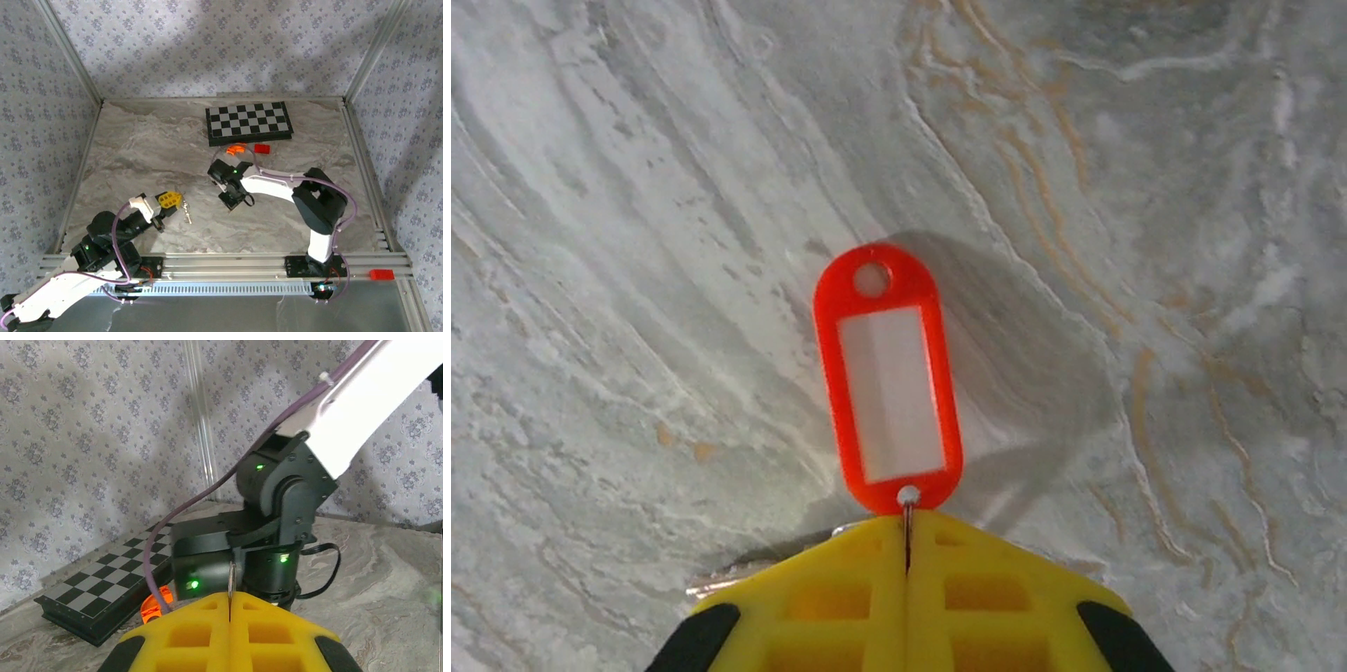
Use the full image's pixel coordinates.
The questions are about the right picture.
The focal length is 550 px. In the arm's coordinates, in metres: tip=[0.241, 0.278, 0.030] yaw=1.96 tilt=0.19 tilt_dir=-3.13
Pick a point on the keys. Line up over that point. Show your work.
Keys: at (886, 379)
Going straight down, the gripper lands at: (903, 510)
Error right in the image ≈ -0.002 m
Error up in the image ≈ 0.026 m
Image right, in the arm's axes = (cos(yaw), sin(yaw)) = (cos(1.96), sin(1.96)) = (-0.379, 0.925)
Image up, in the arm's axes = (-sin(yaw), cos(yaw)) = (-0.925, -0.379)
Move = error right * image right + error up * image up = -0.002 * (-0.379, 0.925) + 0.026 * (-0.925, -0.379) = (-0.023, -0.012) m
Goal = tip + move = (0.241, 0.278) + (-0.023, -0.012) = (0.218, 0.266) m
Length of the move = sqrt((-0.023)^2 + (-0.012)^2) = 0.026 m
Lined up to begin with (within 0.02 m)? 0.026 >= 0.02, so no
